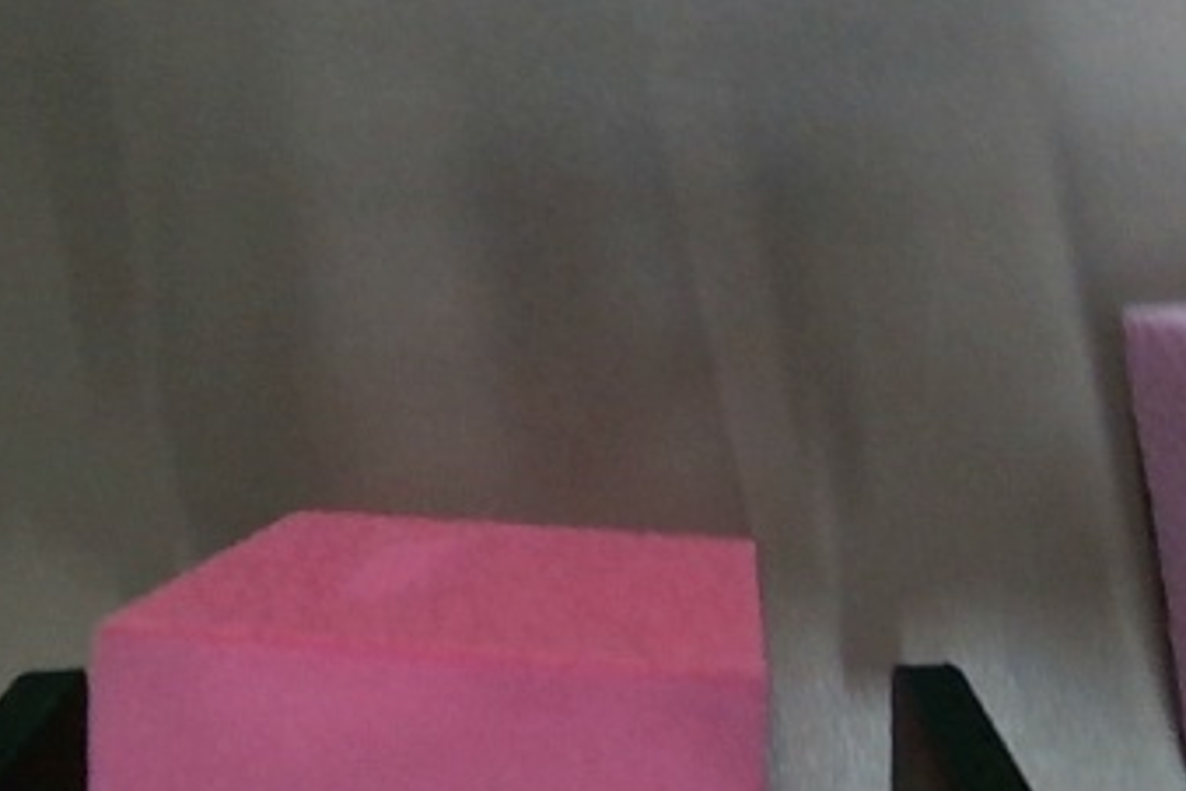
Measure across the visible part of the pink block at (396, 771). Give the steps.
Real size: about 5.7 cm
Opposite edges: (92, 771), (764, 771)
Size in the image = 764 - 92 = 672 px
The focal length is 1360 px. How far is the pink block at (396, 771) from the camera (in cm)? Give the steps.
Depth = focal length * real size / size in the image = 1360 * 5.7 / 672 = 11.5 cm
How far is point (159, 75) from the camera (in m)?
0.180
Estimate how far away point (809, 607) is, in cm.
16.7
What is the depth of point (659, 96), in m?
0.173
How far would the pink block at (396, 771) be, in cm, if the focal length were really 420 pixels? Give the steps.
Depth = focal length * real size / size in the image = 420 * 5.7 / 672 = 3.6 cm
